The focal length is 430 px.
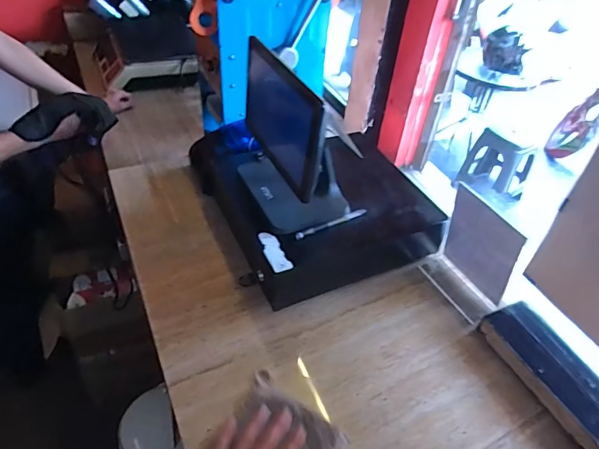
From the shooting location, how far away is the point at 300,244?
71.0 cm

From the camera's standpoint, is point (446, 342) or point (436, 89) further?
point (436, 89)

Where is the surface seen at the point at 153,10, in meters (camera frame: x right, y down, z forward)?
(-0.556, -0.822, 1.684)

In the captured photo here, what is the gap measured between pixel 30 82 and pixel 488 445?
51.29 inches

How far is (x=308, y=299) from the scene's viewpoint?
29.06 inches

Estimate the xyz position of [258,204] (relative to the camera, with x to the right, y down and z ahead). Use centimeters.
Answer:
(-6.8, -3.4, 74.1)

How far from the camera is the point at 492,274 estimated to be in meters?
0.71

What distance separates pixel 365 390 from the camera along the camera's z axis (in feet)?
2.07

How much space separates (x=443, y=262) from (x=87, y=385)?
1.24m

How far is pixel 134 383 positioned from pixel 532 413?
4.199 ft

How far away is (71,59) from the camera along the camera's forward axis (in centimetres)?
172.5

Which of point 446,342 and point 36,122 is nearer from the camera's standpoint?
point 446,342

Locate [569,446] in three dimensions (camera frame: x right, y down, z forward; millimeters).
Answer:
(381, 313, 576)

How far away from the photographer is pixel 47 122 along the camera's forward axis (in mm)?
1012

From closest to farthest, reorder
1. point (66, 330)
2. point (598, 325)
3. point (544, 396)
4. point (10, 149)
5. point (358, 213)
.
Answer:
point (598, 325), point (544, 396), point (358, 213), point (10, 149), point (66, 330)

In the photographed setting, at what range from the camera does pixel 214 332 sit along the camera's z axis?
0.69 metres

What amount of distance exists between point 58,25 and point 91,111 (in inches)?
36.23

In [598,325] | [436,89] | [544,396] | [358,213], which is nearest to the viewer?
[598,325]

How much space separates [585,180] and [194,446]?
0.61 meters

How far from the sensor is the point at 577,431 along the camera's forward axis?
57.1cm

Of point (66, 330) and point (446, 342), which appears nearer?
point (446, 342)

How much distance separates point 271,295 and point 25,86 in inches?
37.70

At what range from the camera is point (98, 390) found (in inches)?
57.22
